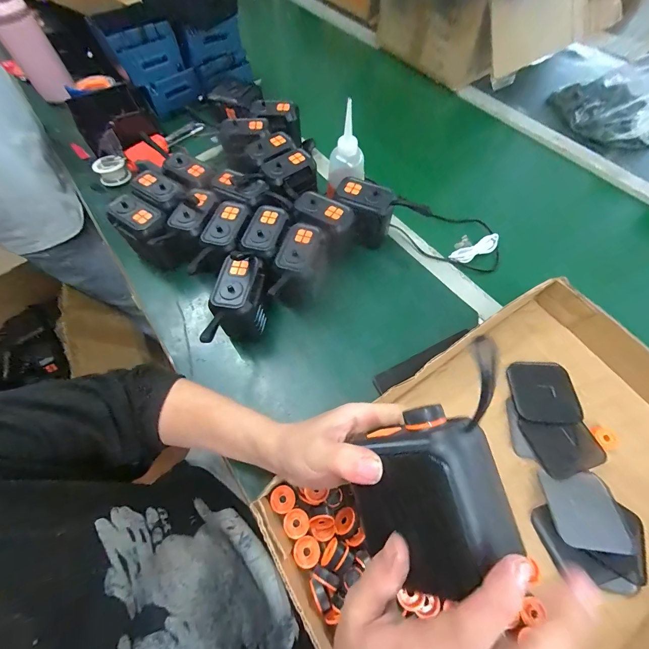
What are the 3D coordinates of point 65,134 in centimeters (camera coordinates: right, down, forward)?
(-54.7, -40.0, 65.0)

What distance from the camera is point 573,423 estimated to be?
355 mm

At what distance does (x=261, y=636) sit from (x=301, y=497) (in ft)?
0.598

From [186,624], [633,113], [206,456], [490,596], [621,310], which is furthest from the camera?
[621,310]

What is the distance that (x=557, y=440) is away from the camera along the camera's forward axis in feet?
1.166

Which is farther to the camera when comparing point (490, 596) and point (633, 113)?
point (633, 113)

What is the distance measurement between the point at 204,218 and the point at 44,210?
1.293 ft

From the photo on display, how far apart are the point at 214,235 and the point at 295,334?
0.171 metres

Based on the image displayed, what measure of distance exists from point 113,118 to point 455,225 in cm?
69.1

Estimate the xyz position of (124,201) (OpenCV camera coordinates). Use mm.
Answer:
(-287, -177, 440)

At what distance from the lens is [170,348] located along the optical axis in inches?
16.94

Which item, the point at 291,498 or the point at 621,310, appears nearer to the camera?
the point at 291,498

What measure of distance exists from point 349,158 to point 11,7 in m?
0.668

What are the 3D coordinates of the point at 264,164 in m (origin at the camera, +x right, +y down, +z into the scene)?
(-0.093, -0.248, 0.478)

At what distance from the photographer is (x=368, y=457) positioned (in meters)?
0.191

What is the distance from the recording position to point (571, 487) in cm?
33.6

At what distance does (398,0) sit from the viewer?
2.488ft

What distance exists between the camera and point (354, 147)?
1.550 feet

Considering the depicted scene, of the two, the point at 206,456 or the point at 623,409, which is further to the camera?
the point at 206,456

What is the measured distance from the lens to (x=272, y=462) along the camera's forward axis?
26.0 centimetres

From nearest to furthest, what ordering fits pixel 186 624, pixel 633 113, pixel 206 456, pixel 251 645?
pixel 186 624
pixel 251 645
pixel 206 456
pixel 633 113

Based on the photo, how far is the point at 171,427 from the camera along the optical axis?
0.325 m

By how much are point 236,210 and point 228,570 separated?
45.3cm
